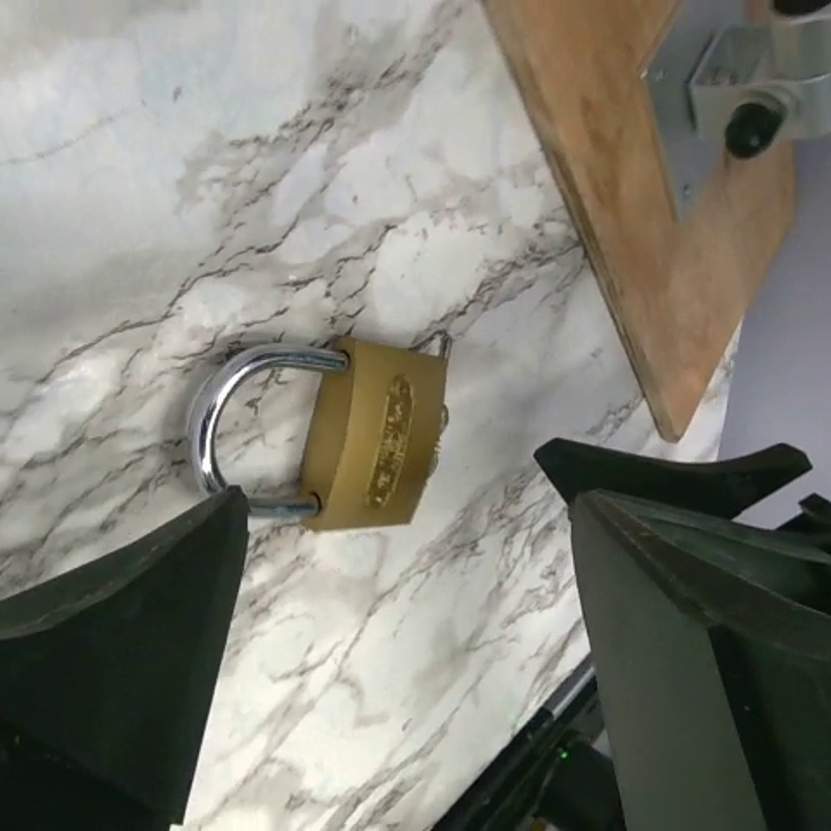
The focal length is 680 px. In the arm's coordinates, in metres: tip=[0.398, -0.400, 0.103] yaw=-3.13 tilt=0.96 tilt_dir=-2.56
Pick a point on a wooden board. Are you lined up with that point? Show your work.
Wooden board: at (679, 281)
Spot straight below the gripper: (206, 418)
Error right in the image ≈ 0.309 m
Error up in the image ≈ -0.011 m, after correcting for the viewing angle (in raw pixels, the point is above the landing spot)
Image right, in the arm's axes = (cos(yaw), sin(yaw)) = (cos(-3.13), sin(-3.13)) = (-1.000, -0.012)
Image up, in the arm's axes = (-sin(yaw), cos(yaw)) = (0.012, -1.000)
Move = error right * image right + error up * image up = 0.309 * (-1.000, -0.012) + (-0.011) * (0.012, -1.000) = (-0.309, 0.007) m
Goal = tip + move = (0.398, -0.400) + (-0.309, 0.007) = (0.089, -0.393) m
Distance to move = sqrt((-0.309)^2 + 0.007^2) = 0.309 m
Lined up (within 0.02 m)? 0.309 >= 0.02, so no
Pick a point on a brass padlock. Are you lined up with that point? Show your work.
Brass padlock: at (378, 419)
Spot straight below the gripper: (206, 418)
Error right in the image ≈ 0.056 m
Error up in the image ≈ -0.016 m
Image right, in the arm's axes = (cos(yaw), sin(yaw)) = (cos(-3.13), sin(-3.13)) = (-1.000, -0.012)
Image up, in the arm's axes = (-sin(yaw), cos(yaw)) = (0.012, -1.000)
Move = error right * image right + error up * image up = 0.056 * (-1.000, -0.012) + (-0.016) * (0.012, -1.000) = (-0.056, 0.015) m
Goal = tip + move = (0.398, -0.400) + (-0.056, 0.015) = (0.342, -0.385) m
Distance to move = sqrt((-0.056)^2 + 0.015^2) = 0.058 m
Lined up (within 0.02 m)? 0.058 >= 0.02, so no
